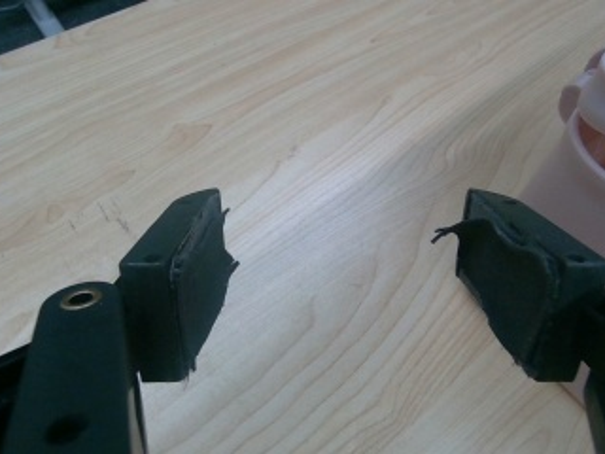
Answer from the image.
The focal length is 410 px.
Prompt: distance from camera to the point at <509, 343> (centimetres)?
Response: about 9 centimetres

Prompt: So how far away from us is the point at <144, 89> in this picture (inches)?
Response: about 13 inches

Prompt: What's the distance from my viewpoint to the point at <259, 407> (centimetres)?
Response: about 21 centimetres

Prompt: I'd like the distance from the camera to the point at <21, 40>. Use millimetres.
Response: about 1369 millimetres

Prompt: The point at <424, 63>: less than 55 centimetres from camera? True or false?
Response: true

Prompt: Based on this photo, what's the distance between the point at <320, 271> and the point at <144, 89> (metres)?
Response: about 0.21 metres

